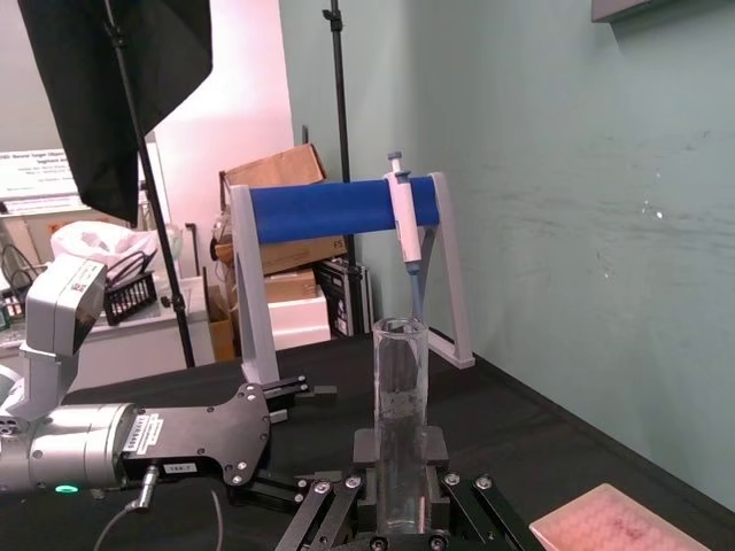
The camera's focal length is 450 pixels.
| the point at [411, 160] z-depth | 1349 mm |
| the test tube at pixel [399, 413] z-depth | 148 mm |
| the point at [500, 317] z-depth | 1083 mm |
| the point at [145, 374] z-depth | 1147 mm |
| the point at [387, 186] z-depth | 614 mm |
